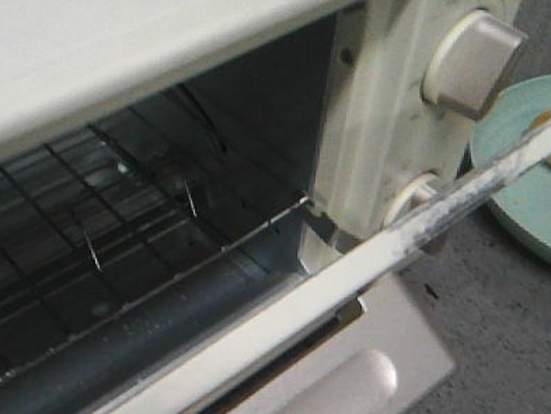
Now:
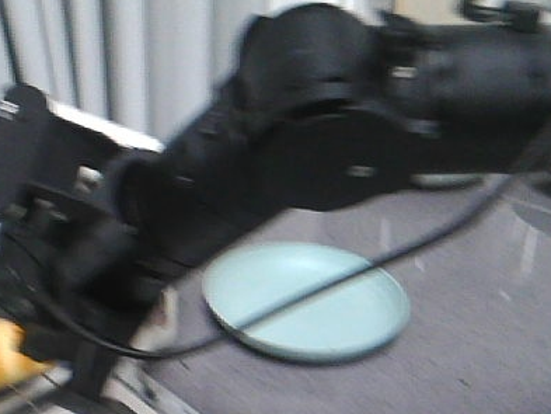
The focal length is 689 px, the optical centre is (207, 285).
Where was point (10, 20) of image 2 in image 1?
out of view
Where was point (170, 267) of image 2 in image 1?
moved
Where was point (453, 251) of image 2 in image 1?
out of view
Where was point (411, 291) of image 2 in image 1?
out of view
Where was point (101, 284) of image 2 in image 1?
moved
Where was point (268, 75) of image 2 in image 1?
moved
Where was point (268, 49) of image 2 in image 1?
moved
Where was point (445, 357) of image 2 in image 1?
out of view
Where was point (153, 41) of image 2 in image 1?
out of view
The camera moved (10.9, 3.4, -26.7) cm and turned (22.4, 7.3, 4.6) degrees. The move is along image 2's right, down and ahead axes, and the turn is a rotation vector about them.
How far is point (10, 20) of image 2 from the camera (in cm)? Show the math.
In image 1: out of view, so can't triangulate
Depth by eye ≈ 70.4 cm
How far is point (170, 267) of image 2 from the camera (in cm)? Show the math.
In image 1: it moved, so can't triangulate
Depth by eye ≈ 31.5 cm
